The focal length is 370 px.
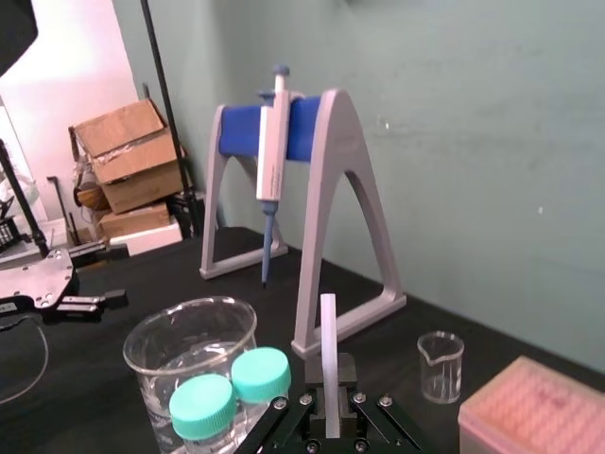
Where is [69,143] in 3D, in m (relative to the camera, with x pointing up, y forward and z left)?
(0.565, 2.322, 1.490)

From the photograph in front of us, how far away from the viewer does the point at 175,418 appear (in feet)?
0.620

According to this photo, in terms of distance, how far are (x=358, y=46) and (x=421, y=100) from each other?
201 mm

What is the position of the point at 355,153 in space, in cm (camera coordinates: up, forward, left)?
(8.3, 38.9, -5.2)

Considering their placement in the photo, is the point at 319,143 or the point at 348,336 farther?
the point at 348,336

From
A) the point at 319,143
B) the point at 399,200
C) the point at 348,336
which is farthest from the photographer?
the point at 399,200

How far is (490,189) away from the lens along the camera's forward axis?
65.1 cm

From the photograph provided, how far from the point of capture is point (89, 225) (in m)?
2.454

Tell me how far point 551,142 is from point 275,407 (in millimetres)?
592

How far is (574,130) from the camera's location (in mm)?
523

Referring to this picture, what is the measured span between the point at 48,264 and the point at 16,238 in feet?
4.187

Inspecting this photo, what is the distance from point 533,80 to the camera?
54.6 centimetres

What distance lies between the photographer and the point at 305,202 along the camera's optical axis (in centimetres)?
114.2

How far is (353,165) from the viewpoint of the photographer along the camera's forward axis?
0.390 meters

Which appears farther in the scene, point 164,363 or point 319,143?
point 319,143

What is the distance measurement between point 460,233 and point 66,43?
2.539 meters

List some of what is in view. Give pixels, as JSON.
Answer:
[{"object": "rod", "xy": [328, 363]}]

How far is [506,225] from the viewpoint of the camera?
2.119ft
